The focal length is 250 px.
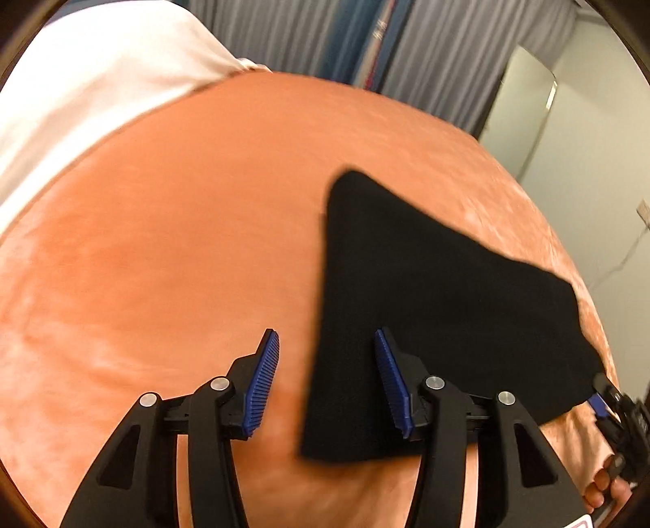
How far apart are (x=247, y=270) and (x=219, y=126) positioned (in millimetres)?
343

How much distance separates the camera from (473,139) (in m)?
1.012

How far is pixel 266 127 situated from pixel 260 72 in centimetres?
86.4

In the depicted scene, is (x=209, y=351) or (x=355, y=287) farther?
(x=355, y=287)

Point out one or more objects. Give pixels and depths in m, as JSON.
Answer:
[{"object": "orange bed", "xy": [171, 228], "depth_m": 0.214}, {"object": "black pants", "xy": [438, 308], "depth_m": 0.209}]

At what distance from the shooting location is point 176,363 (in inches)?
5.74

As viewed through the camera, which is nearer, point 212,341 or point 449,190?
point 212,341

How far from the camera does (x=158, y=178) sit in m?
0.256

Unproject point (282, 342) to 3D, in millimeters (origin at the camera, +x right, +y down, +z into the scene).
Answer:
(-31, 48, 177)

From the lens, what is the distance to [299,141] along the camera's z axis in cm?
39.1

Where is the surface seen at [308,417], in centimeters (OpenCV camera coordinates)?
(-1.1, 9.0, 14.2)

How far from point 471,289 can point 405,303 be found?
0.088 m

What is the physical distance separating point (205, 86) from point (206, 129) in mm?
425

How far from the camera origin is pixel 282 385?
15.7 cm

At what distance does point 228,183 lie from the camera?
0.275 meters

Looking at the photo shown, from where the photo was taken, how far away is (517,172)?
161.3 centimetres

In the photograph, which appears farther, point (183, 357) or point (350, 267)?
point (350, 267)

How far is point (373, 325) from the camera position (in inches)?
7.22
